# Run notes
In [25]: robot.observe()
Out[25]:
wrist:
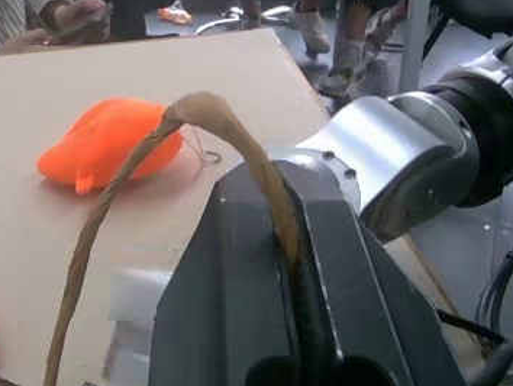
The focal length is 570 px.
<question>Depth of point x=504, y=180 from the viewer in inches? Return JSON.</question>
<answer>{"result_in": 12.4}</answer>
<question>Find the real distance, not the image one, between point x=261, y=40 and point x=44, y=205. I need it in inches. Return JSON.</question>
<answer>{"result_in": 15.0}</answer>
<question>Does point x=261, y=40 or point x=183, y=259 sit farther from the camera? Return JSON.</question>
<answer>{"result": "point x=261, y=40"}</answer>
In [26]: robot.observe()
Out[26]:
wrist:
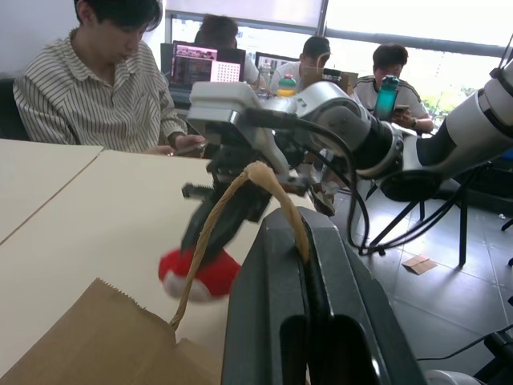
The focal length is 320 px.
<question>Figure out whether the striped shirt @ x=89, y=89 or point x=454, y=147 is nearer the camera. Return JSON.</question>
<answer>{"result": "point x=454, y=147"}</answer>
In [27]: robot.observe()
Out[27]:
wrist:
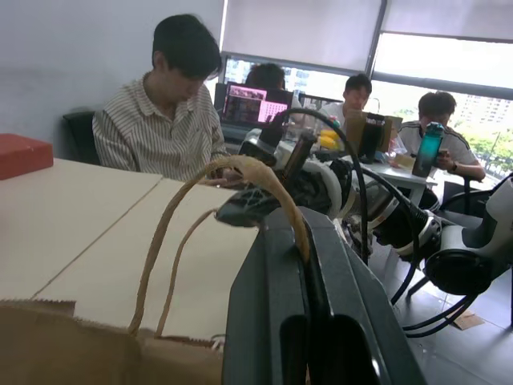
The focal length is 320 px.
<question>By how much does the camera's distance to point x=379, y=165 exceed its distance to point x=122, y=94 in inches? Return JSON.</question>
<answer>{"result_in": 19.0}</answer>
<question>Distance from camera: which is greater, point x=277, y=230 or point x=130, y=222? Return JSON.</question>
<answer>{"result": "point x=130, y=222"}</answer>
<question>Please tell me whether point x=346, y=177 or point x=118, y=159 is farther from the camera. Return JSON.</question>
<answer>{"result": "point x=118, y=159"}</answer>
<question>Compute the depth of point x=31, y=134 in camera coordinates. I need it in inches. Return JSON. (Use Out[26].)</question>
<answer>{"result_in": 34.3}</answer>
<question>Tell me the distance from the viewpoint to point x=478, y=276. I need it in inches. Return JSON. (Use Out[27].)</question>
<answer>{"result_in": 14.2}</answer>
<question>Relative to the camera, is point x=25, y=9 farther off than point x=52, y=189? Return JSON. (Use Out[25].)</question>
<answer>{"result": true}</answer>
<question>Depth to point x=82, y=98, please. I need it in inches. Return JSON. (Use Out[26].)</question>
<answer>{"result_in": 34.8}</answer>
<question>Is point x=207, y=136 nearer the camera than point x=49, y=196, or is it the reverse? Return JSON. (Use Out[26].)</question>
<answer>{"result": "point x=207, y=136"}</answer>
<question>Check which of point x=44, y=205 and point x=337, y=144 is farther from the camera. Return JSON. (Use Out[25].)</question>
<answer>{"result": "point x=44, y=205"}</answer>
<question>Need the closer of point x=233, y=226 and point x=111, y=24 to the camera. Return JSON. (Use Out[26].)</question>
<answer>{"result": "point x=233, y=226"}</answer>
